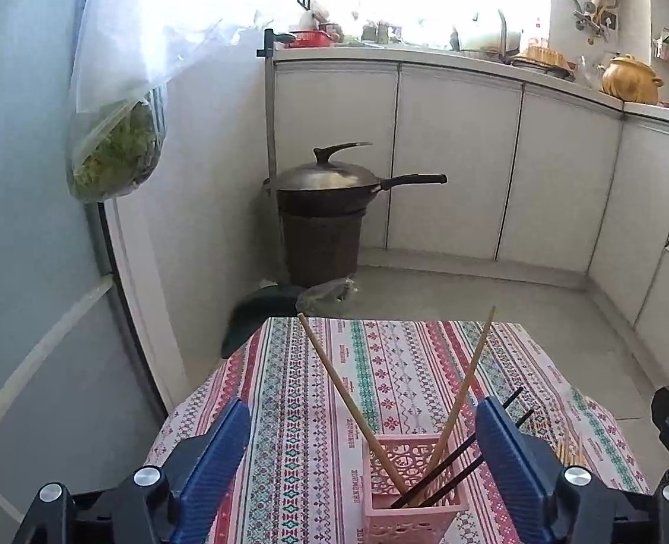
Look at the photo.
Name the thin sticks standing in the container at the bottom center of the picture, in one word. Chopsticks
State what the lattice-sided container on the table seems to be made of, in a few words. Pink plastic
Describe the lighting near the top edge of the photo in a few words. Very bright and overexposed
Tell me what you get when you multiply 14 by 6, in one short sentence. Multiplying 14 by 6 gives 84.
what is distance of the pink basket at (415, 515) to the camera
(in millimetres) Maybe 217 millimetres.
